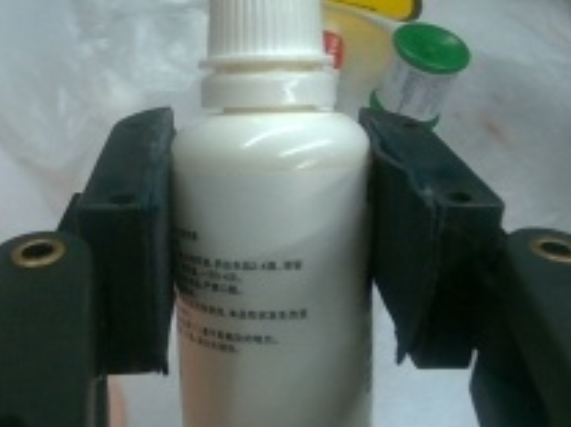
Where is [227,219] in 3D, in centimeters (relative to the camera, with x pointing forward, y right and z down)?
(7.6, -0.8, 0.1)

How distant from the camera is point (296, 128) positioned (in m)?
0.08

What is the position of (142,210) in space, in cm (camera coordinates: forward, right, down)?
(6.5, -1.6, 0.0)

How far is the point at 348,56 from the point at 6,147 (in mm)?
208

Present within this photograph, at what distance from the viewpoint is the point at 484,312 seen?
68 mm

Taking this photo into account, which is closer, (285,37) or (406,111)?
(285,37)

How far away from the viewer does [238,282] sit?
7.9 cm

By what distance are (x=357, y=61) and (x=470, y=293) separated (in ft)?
1.04

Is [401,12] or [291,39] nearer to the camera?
[291,39]

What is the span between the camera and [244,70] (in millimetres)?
77

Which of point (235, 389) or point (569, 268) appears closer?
point (569, 268)

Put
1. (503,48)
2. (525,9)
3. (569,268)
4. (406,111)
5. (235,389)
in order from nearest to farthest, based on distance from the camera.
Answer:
(569,268) → (235,389) → (406,111) → (525,9) → (503,48)

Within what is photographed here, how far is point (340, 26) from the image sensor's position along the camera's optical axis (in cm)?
38.9

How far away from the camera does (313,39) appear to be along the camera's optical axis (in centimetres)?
8.0

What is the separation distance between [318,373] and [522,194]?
0.881ft

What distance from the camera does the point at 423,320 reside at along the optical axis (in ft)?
0.23

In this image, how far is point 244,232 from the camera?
76mm

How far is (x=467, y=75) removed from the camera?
0.39 meters

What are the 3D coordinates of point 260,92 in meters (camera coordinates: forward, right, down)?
(0.076, -0.003, -0.016)

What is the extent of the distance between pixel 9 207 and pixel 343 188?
0.21 meters

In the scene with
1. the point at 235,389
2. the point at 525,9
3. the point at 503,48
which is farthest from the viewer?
the point at 503,48

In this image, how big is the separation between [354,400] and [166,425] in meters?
0.14

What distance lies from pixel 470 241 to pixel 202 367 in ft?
0.14
